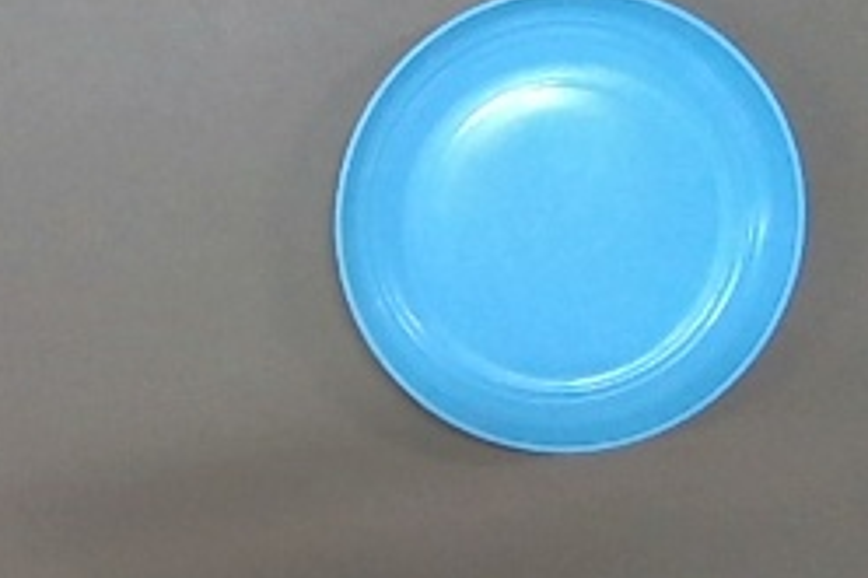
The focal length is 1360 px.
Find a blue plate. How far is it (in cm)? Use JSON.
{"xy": [572, 215], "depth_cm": 58.8}
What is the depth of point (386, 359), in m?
0.58
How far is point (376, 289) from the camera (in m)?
0.59
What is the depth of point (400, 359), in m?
0.59
